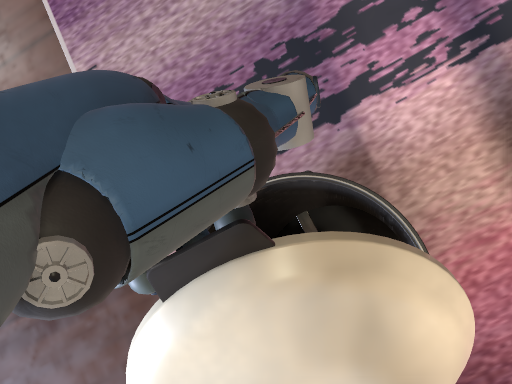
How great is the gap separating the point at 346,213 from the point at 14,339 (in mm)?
695

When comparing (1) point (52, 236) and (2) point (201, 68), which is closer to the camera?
(1) point (52, 236)

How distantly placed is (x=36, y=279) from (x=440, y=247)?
28.40 inches

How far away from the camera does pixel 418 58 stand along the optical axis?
2.550 feet

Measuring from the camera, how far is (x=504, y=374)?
69.5 cm

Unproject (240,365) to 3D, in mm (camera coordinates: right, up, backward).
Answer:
(-9, -104, -283)

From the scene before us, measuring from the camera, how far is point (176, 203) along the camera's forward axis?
130 mm

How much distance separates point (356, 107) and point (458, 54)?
7.08 inches

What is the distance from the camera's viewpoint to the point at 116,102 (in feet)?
0.502

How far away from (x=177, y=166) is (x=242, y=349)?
0.178 m

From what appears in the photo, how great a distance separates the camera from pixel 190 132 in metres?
0.141

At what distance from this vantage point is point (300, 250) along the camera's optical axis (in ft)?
0.877

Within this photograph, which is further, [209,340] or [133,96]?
[209,340]

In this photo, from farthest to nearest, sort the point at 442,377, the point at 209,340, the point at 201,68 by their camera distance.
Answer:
the point at 201,68
the point at 442,377
the point at 209,340

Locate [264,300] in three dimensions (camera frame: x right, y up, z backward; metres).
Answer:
(0.005, -0.061, -0.267)

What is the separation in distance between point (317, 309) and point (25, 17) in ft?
3.310

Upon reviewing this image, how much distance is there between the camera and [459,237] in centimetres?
73.2

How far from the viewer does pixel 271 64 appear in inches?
33.23

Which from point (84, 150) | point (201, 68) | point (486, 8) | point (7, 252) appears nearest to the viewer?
point (7, 252)

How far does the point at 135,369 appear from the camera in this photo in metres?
0.304

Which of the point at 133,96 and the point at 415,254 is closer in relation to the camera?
the point at 133,96

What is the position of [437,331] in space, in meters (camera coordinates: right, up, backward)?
(0.115, -0.088, -0.299)

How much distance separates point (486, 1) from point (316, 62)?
28.5cm
